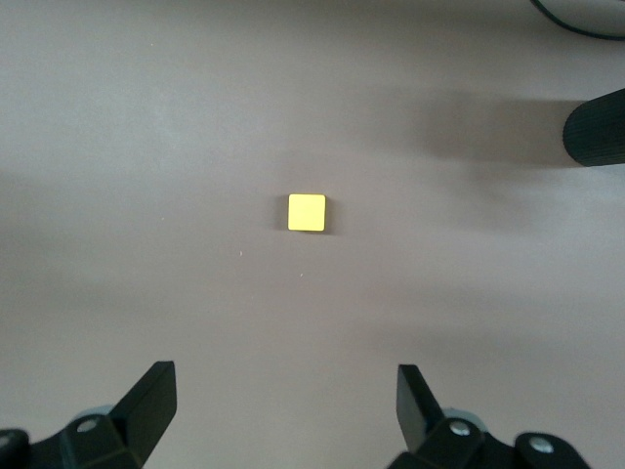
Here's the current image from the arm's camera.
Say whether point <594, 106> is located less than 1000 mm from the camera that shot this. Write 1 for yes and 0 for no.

1

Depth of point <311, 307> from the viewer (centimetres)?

58.9 cm.

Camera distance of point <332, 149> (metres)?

0.563 m.

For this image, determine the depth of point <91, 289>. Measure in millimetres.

592 mm.

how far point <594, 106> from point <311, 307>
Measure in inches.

18.8 in.

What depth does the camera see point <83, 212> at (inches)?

22.8 in.

